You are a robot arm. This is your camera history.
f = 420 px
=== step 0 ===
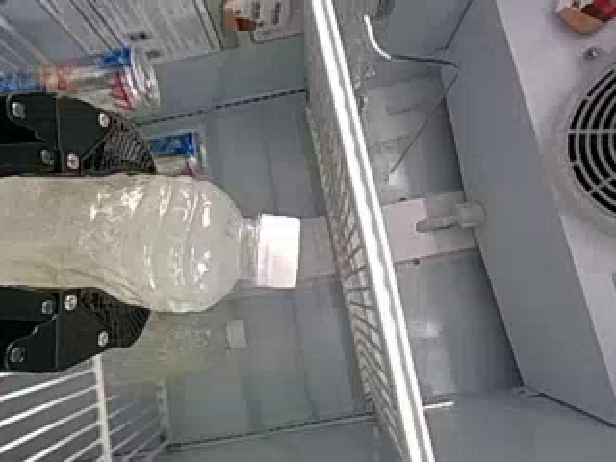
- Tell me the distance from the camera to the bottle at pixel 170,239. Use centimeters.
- 14.6 centimetres.
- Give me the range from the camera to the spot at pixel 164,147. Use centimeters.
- 45.6 centimetres.
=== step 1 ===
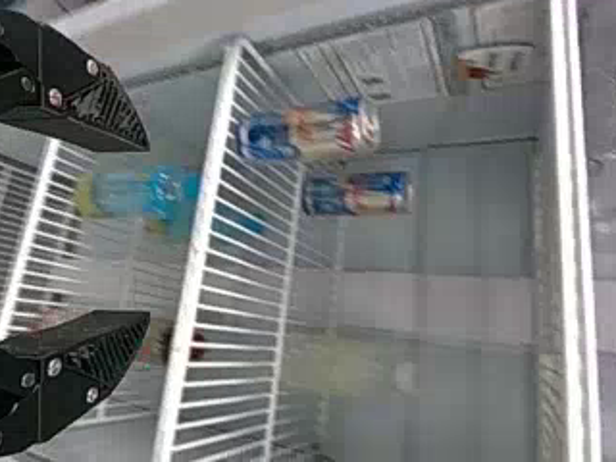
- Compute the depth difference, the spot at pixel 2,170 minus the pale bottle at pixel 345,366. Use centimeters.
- 41.6 centimetres.
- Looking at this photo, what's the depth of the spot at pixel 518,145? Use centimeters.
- 60.0 centimetres.
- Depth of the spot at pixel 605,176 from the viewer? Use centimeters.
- 54.4 centimetres.
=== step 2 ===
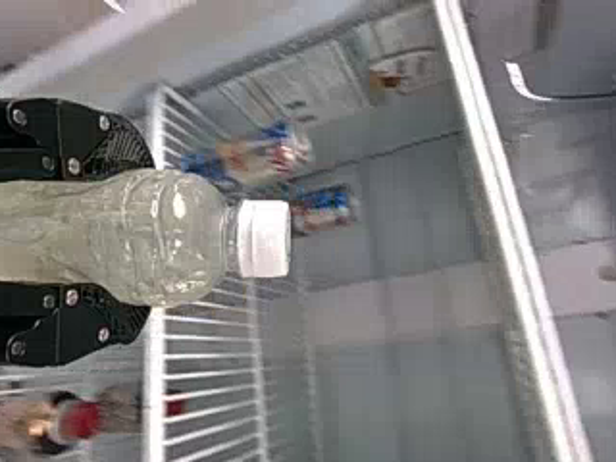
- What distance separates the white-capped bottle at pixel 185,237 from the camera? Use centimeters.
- 14.1 centimetres.
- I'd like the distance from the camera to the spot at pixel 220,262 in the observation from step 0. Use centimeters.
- 15.4 centimetres.
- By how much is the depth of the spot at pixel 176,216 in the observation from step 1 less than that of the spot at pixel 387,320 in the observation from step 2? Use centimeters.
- 8.6 centimetres.
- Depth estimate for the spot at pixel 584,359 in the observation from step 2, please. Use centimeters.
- 51.9 centimetres.
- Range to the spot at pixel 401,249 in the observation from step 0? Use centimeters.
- 59.4 centimetres.
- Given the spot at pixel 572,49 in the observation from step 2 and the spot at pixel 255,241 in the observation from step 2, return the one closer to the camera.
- The spot at pixel 255,241 in the observation from step 2.
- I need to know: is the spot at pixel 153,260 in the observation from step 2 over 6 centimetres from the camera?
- Yes.
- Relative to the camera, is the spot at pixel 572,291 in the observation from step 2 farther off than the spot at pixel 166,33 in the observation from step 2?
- Yes.
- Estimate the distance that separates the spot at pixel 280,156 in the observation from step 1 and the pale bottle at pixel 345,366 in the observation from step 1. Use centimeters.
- 23.7 centimetres.
